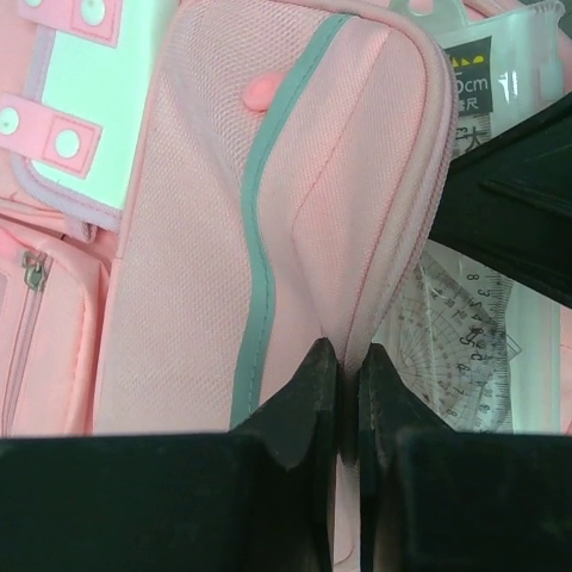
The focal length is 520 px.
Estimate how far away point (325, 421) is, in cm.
9.2
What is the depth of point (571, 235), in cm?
15.2
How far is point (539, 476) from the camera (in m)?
0.03
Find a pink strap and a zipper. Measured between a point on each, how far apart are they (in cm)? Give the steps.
Pink strap: at (37, 131), depth: about 25.3 cm
Zipper: at (37, 262), depth: about 25.3 cm
Offset in the image plane: about 6.5 cm
Depth offset = 25.3 - 25.3 = 0.0 cm
Straight-line distance = sqrt(offset in the image plane^2 + depth offset^2) = sqrt(6.5^2 + 0.0^2) = 6.5 cm
